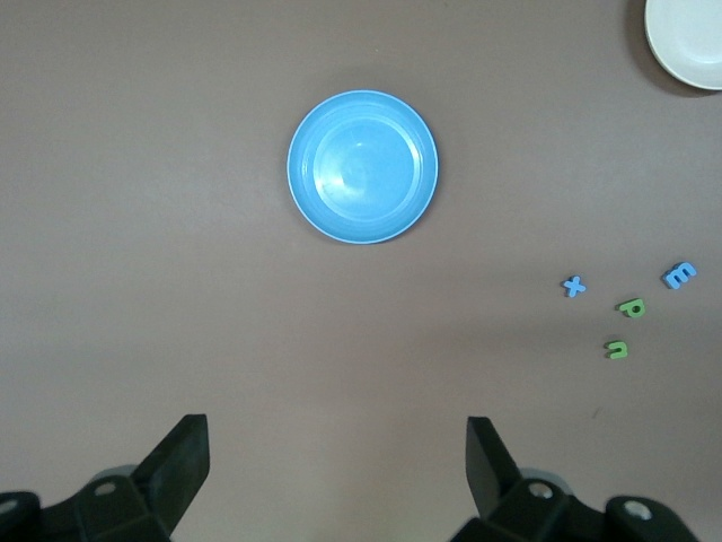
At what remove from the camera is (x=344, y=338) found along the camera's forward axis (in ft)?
2.069

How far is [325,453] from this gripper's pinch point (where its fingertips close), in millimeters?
532

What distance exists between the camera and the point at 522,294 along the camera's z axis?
61.4 centimetres

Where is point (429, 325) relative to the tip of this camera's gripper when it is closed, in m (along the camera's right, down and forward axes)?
(0.102, 0.009, 0.459)

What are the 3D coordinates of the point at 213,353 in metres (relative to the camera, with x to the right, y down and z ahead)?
(-0.221, 0.115, 0.640)

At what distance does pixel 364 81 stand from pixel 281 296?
316 mm

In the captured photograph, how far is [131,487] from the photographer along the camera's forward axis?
10.5cm

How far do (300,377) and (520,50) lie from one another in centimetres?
54.3

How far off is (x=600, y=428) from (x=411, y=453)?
0.279 meters

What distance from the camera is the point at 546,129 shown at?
585mm

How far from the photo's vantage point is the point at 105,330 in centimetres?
64.2

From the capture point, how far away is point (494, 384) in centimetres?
63.1

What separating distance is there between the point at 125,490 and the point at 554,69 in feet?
2.135

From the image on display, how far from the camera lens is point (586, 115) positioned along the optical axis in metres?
0.581

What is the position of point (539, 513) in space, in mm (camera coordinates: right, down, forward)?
(39, 53, 96)

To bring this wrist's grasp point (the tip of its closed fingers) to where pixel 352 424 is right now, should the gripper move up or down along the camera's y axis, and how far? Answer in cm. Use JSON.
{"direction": "down", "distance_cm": 15.7}

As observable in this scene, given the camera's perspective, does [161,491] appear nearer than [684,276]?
Yes

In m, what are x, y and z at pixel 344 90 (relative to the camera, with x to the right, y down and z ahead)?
(-0.027, -0.249, 0.588)

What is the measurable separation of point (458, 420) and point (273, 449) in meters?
0.280

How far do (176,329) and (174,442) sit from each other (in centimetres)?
55.6

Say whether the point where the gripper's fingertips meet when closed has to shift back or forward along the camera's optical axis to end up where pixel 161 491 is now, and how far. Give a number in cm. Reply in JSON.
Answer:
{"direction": "back", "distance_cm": 4.7}

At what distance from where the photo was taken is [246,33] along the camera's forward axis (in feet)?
1.915

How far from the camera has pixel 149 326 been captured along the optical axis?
639mm

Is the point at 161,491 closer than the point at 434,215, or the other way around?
the point at 161,491

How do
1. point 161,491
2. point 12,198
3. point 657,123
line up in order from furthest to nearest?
1. point 12,198
2. point 657,123
3. point 161,491

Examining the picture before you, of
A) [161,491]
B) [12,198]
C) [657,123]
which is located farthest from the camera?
[12,198]
